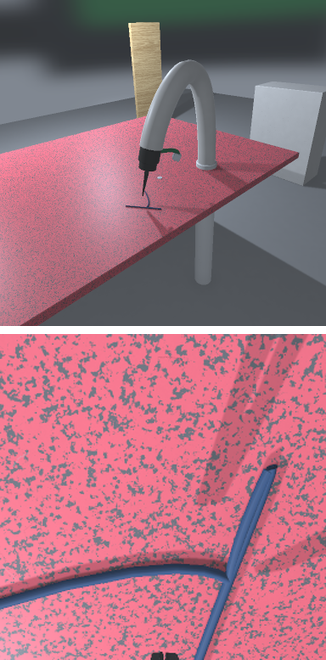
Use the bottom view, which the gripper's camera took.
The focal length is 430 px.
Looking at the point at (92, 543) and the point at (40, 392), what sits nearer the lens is the point at (40, 392).
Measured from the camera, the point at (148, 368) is 5.7 inches away.
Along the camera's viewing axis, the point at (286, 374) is 6.1 inches out.
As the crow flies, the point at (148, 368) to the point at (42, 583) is 3.7 inches.
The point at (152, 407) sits 5.9 inches from the camera.
